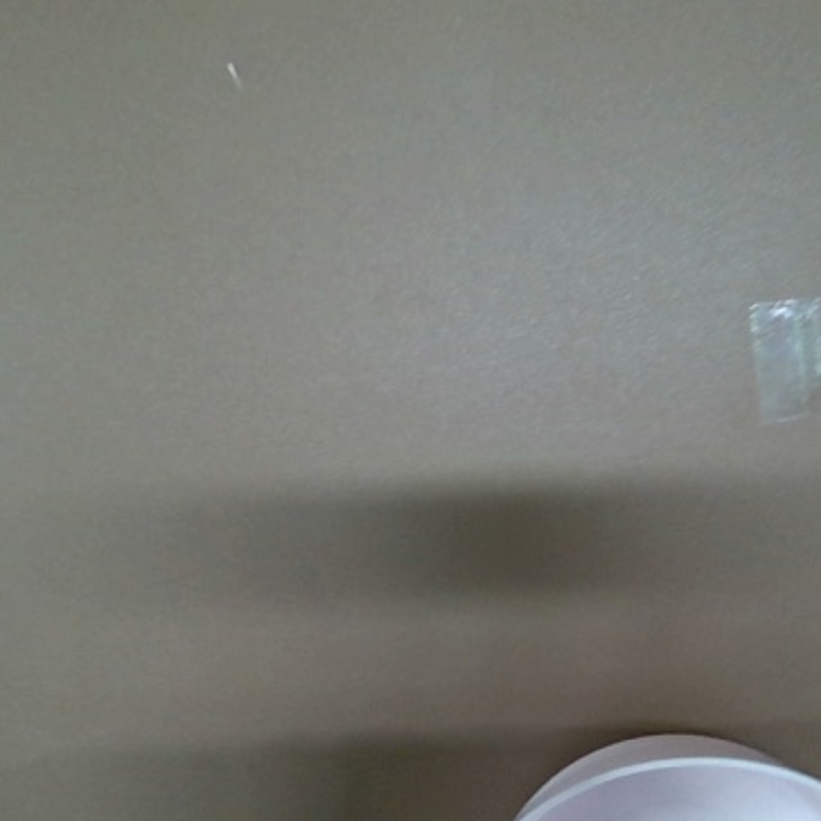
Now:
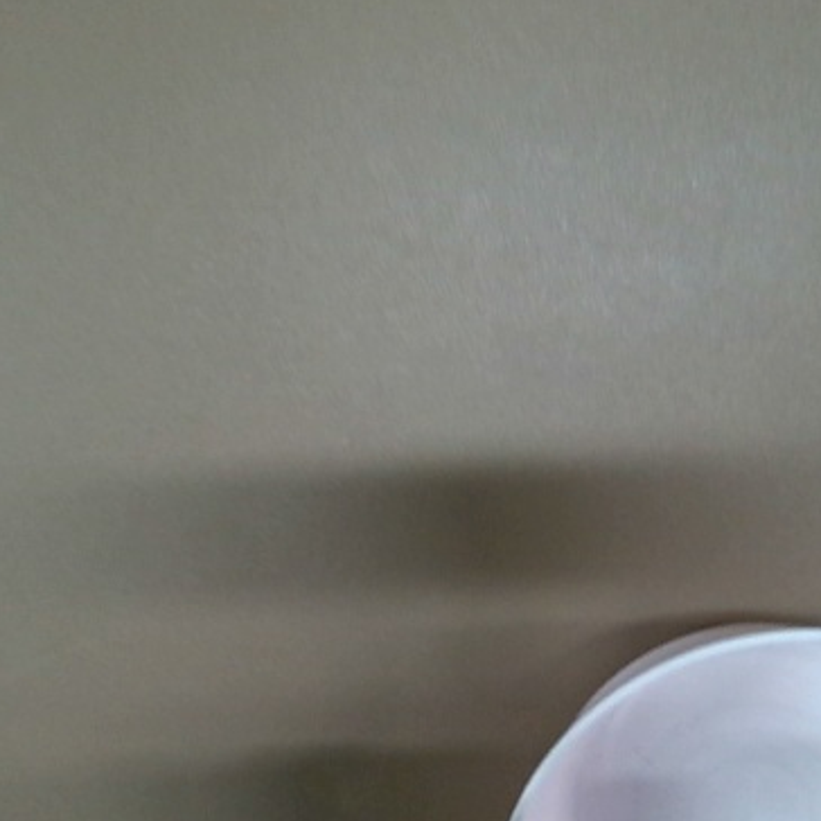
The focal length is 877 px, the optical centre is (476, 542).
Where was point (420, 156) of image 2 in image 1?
[397, 332]
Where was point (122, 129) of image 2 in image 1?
[146, 301]
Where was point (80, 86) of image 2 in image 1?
[111, 265]
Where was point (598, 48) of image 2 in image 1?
[548, 248]
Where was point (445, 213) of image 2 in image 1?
[417, 379]
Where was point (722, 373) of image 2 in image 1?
[651, 519]
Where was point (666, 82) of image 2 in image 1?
[605, 278]
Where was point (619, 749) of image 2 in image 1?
out of view
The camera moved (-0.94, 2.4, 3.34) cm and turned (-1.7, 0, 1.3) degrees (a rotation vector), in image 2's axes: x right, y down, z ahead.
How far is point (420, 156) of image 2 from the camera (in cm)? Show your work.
In image 1: (397, 332)
Lens distortion: small
With the camera's turn undone = (397, 332) rotated by (1.7, 0, -1.3) degrees = (391, 306)
Disparity in y = 306 - 156 = 150 px
Pixels from centre = 306 - 542 = -236 px
Depth = (focal length * move down - pixels from centre * move ahead) / disparity = (877 * 2.4 - (-236) * 3.34) / 150 = (2104.8 - (-788.24)) / 150 = 2893.04 / 150 = 19.3 cm
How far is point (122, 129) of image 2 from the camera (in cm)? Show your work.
In image 1: (146, 301)
Lens distortion: small
With the camera's turn undone = (146, 301) rotated by (1.7, 0, -1.3) degrees = (137, 280)
Disparity in y = 280 - 129 = 151 px
Pixels from centre = 280 - 542 = -262 px
Depth = (focal length * move down - pixels from centre * move ahead) / disparity = (877 * 2.4 - (-262) * 3.34) / 151 = (2104.8 - (-875.08)) / 151 = 2979.88 / 151 = 19.7 cm
